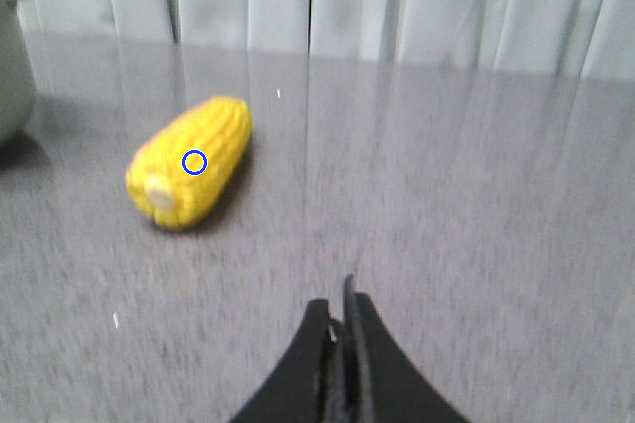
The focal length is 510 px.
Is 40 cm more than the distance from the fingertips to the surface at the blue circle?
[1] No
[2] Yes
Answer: [2] Yes
